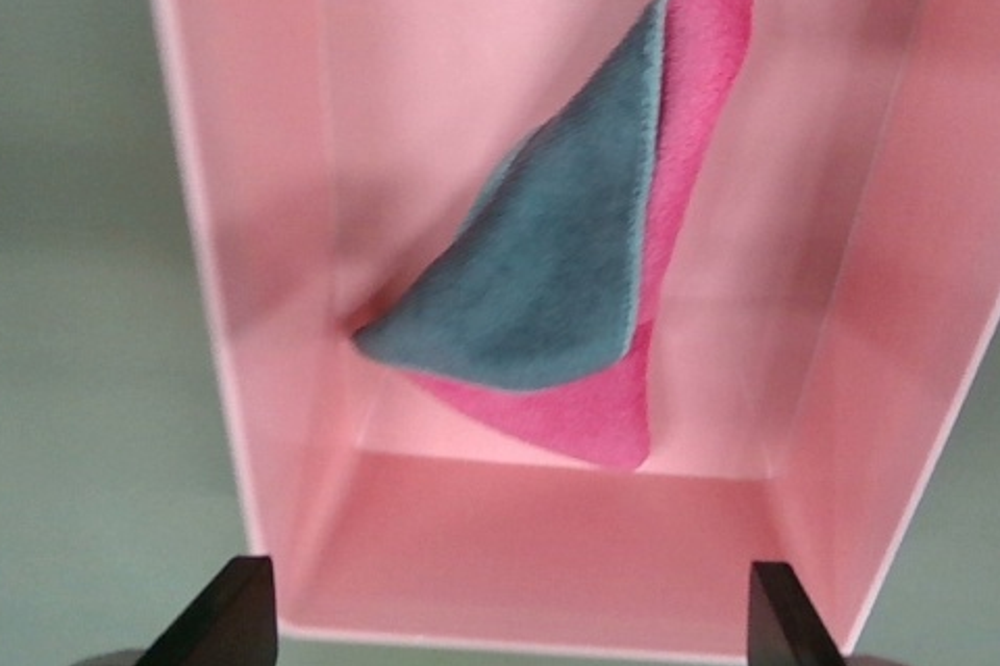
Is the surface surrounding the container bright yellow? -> No, it is grayish green.
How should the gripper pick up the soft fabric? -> It should pinch a raised fold or edge of the fabric and lift it slowly, keeping clear of the container walls.
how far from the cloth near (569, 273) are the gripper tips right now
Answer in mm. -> 166
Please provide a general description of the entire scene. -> A pink, open container rests on a grayish-green surface, viewed from above. Inside it lies soft fabric in teal and bright pink, with the teal portion partly covering the pink. The dark tips of a gripper appear at the bottom edge of the view.
